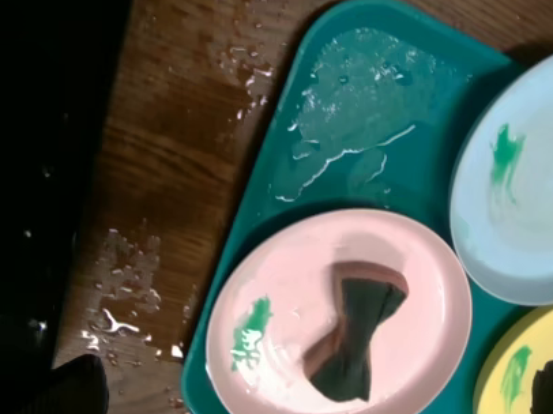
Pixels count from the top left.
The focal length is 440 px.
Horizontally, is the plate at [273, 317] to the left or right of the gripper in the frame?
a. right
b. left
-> b. left
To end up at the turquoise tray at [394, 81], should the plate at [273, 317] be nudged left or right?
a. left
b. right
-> b. right
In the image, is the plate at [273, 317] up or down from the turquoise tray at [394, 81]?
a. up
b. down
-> b. down
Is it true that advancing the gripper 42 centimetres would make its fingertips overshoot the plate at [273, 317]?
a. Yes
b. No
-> a. Yes
